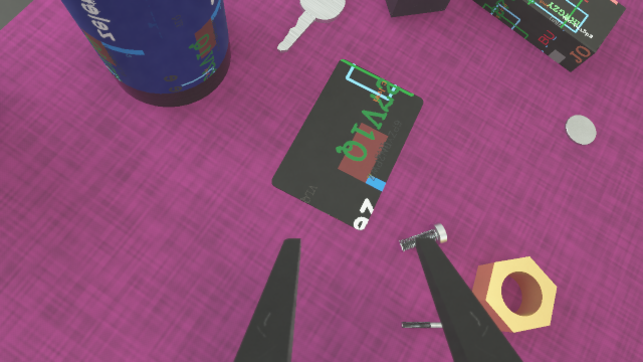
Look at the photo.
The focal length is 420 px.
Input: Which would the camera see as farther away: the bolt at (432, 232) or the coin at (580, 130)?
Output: That's the coin.
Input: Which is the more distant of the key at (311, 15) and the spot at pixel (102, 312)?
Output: The key at (311, 15), it's more distant.
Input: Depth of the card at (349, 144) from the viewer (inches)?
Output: Close to 9.0 inches.
